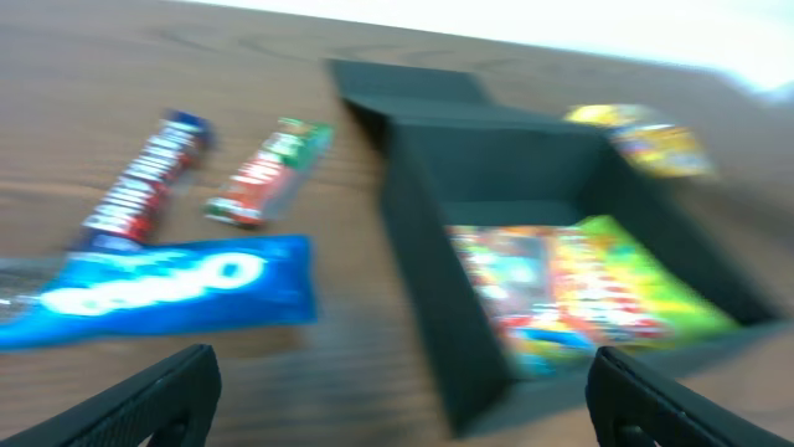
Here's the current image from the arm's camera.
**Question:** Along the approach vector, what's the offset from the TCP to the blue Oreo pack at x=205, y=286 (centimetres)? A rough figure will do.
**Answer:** 10 cm or so.

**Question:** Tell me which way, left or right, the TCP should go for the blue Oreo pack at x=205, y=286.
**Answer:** I'm going with left.

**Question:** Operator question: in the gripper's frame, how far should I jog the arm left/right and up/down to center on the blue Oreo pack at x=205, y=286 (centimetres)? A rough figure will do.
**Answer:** It's 10 cm to the left and 5 cm down in the gripper's frame.

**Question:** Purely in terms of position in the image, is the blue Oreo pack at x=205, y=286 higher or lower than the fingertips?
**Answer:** The blue Oreo pack at x=205, y=286 is higher in the image.

